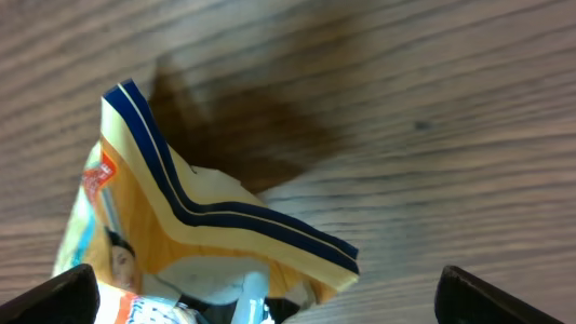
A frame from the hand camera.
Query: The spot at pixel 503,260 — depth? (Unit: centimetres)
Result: Maybe 20.0 centimetres.
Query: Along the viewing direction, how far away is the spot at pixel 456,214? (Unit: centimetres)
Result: Depth: 18.8 centimetres.
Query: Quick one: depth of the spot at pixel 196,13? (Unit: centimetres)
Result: Looks like 14.7 centimetres.
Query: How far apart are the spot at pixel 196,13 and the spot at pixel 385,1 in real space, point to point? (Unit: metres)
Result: Looks like 0.079 metres.
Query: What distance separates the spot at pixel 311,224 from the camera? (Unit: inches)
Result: It's about 7.6 inches away.
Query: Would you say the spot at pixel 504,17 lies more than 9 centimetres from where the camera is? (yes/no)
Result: Yes
